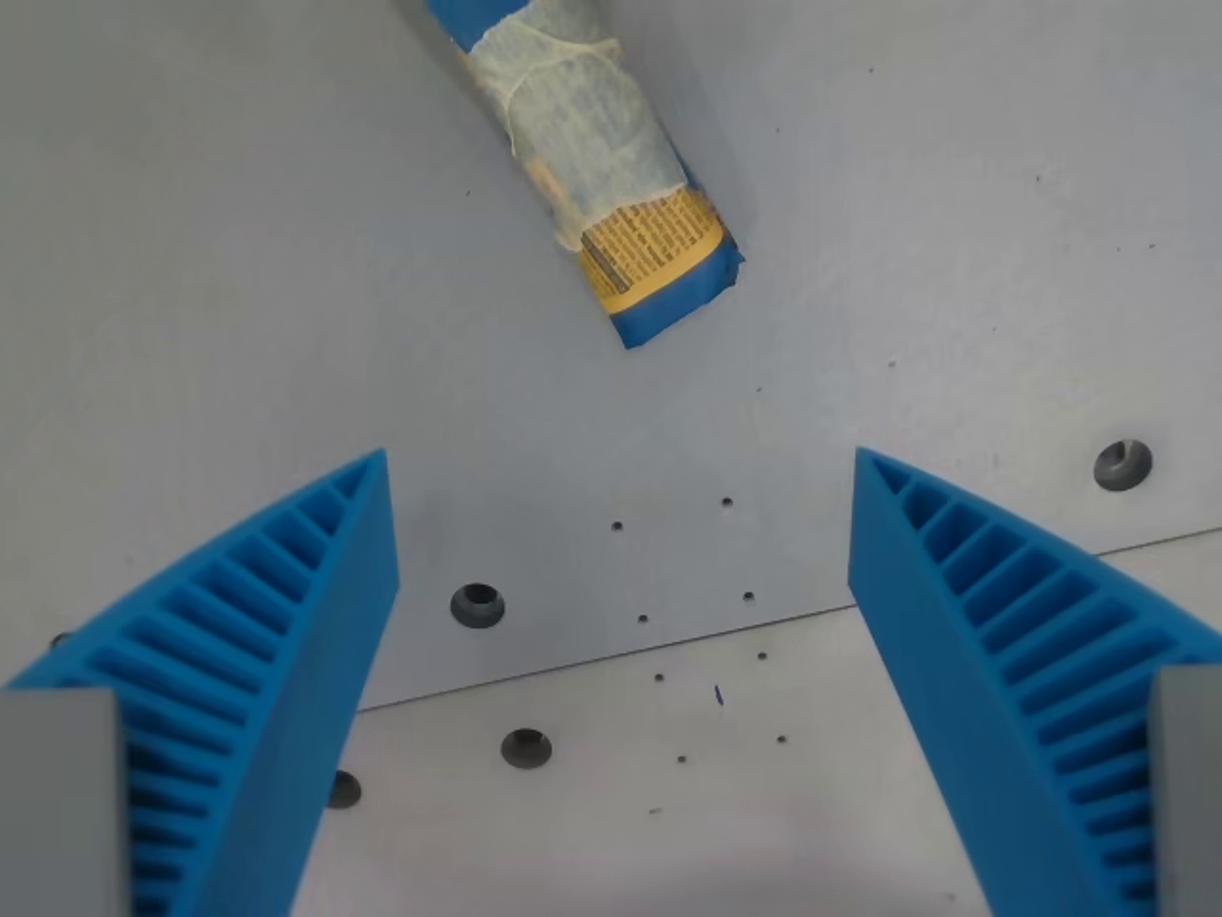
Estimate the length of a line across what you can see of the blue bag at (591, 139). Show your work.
Physical span: about 3.7 cm
Edges: (529, 176), (649, 106)
Span in the image = sqrt((649 - 529)^2 + (176 - 106)^2) = 139 px
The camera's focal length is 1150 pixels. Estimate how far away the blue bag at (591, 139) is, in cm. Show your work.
Depth = focal length * physical span / span in the image = 1150 * 3.7 / 139 = 30.6 cm
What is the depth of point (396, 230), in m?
0.331
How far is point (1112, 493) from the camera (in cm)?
36.8
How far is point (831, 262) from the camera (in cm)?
33.6
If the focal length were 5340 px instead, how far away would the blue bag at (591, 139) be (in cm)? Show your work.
Depth = focal length * physical span / span in the image = 5340 * 3.7 / 139 = 142.1 cm
